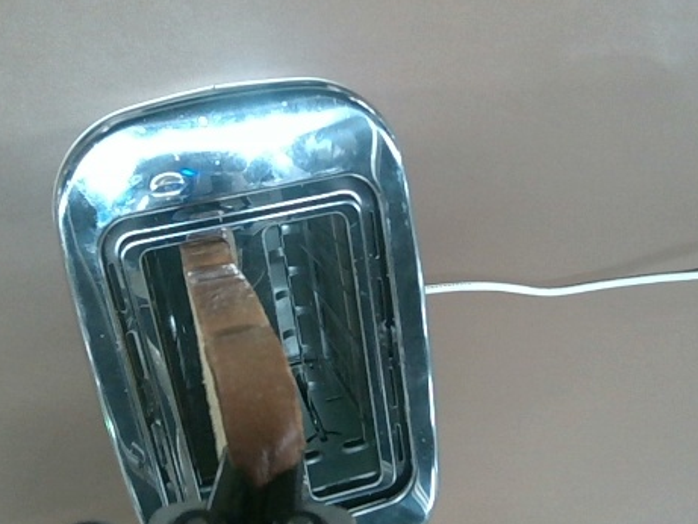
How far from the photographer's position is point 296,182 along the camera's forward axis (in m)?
0.246

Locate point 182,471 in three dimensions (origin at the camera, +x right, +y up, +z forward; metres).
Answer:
(-0.077, -0.097, 0.263)

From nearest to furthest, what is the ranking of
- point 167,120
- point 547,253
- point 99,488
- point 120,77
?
1. point 167,120
2. point 120,77
3. point 99,488
4. point 547,253

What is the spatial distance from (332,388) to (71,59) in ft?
0.891

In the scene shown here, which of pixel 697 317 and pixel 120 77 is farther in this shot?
pixel 697 317

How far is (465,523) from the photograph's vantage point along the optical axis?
1.808 feet

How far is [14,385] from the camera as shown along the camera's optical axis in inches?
16.05

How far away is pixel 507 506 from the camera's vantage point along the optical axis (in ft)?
1.835

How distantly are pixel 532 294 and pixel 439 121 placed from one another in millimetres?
170

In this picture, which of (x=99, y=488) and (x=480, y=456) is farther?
(x=480, y=456)

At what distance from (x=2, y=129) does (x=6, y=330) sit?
0.140 metres

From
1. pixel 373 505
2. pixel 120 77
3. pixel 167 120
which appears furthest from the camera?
pixel 120 77

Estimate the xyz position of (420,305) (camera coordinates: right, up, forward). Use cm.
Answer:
(3.3, -2.0, 27.8)

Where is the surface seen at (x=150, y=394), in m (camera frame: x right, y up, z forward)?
(-0.087, -0.058, 0.250)

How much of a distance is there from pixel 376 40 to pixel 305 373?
240mm

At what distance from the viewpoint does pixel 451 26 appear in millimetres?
436

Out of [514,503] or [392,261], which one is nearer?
[392,261]

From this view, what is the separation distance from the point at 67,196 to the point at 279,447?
0.146 m

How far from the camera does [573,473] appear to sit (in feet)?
1.875

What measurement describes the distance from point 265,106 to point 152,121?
0.046 meters

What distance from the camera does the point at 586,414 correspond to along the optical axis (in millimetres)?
558

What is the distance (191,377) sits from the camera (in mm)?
260

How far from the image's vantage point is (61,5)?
14.23 inches
